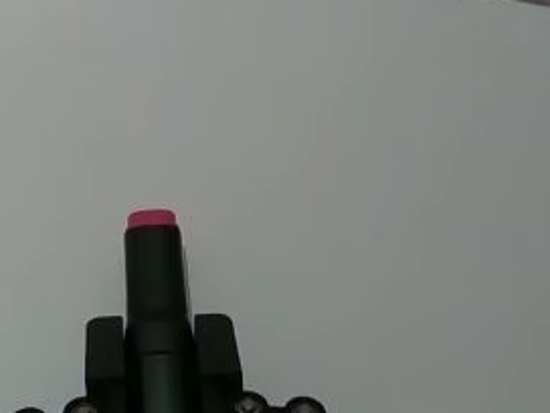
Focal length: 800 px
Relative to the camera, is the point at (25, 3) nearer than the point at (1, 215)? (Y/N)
N
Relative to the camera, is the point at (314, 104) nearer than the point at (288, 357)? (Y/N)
N
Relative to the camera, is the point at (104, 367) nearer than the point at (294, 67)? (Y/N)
Y
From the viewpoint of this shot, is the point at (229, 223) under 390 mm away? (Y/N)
Y
